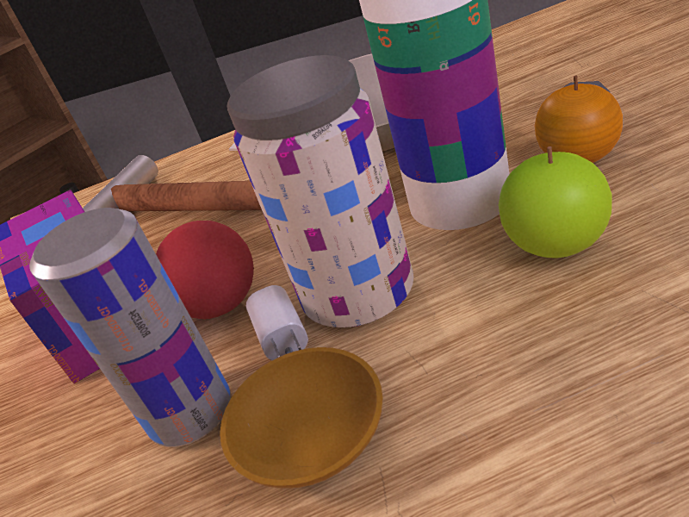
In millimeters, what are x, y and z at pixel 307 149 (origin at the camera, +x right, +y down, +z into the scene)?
(-18, -55, 325)

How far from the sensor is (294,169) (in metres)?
0.332

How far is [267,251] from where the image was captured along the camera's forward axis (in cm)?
49.9

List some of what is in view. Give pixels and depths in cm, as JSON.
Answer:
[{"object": "can", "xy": [133, 323], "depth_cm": 31.0}, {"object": "bowl", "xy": [301, 417], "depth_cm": 35.6}, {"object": "ball", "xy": [207, 267], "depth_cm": 40.8}, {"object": "plug", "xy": [276, 322], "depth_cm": 38.9}]

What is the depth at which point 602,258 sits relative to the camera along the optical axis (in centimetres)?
39.7

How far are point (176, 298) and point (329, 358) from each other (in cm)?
9.1

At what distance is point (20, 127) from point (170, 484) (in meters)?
1.841

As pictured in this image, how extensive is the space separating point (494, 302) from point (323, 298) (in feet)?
0.339

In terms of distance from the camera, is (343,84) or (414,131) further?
(414,131)

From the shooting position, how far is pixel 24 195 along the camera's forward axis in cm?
201.1

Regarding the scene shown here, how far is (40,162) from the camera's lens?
2.023 meters

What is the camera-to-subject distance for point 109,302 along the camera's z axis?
0.300 meters

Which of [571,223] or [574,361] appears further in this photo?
[571,223]

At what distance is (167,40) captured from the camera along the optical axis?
2060 mm

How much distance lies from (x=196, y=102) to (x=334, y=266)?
6.427 feet

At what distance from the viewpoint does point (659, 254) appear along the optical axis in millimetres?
387

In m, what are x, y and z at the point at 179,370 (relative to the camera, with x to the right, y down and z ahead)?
(-0.086, 0.058, 0.337)

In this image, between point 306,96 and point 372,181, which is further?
point 372,181
